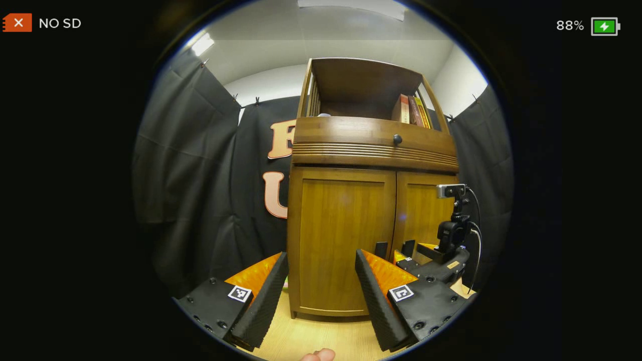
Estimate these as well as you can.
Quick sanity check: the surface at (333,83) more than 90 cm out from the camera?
No

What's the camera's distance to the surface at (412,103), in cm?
56.1 cm

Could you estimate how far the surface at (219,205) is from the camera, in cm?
104.7 cm

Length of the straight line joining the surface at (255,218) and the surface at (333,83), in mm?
1093 mm

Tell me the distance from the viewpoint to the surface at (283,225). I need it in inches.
40.8 in

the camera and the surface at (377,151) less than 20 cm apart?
No

